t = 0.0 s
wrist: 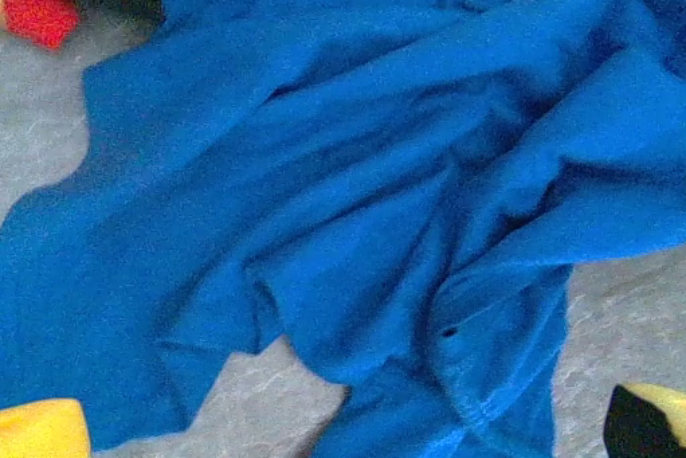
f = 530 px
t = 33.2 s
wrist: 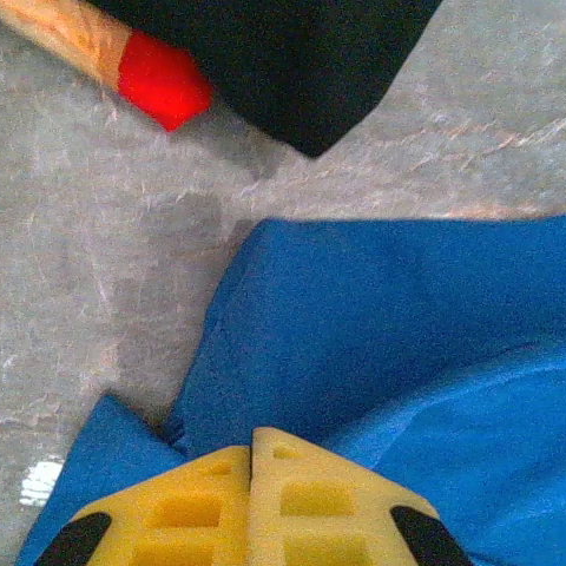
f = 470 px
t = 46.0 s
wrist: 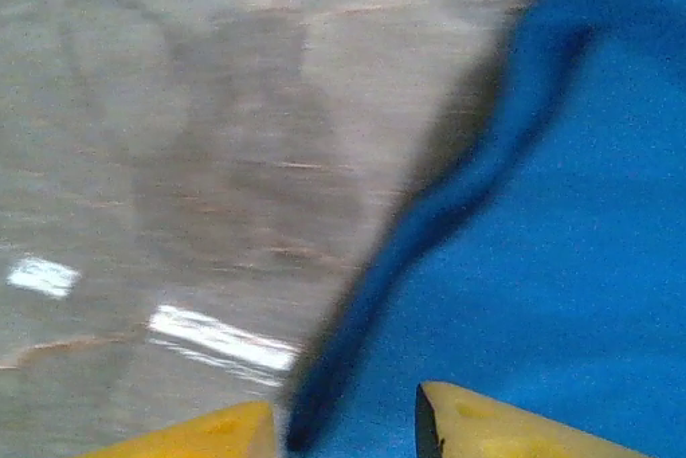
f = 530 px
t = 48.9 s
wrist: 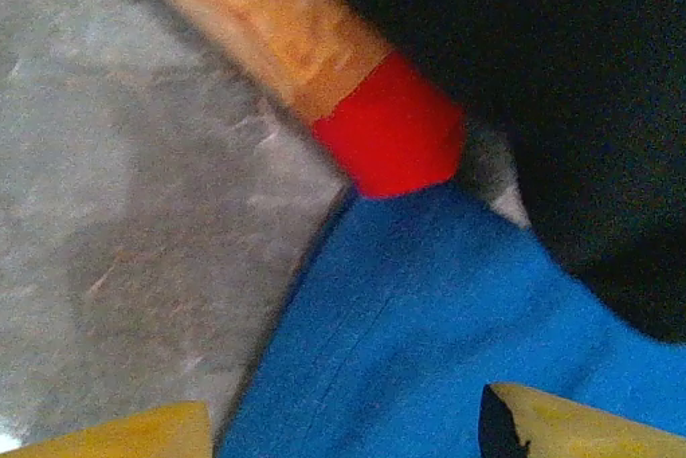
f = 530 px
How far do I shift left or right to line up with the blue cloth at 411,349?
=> 0.016 meters right
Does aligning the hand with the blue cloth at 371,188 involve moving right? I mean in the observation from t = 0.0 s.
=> yes
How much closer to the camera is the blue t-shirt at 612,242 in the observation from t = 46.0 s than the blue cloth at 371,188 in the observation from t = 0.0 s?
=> 0.157 meters
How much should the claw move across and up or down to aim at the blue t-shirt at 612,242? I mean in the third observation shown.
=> 0.075 meters right and 0.001 meters up
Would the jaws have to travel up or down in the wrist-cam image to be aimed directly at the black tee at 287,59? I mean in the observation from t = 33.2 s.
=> up
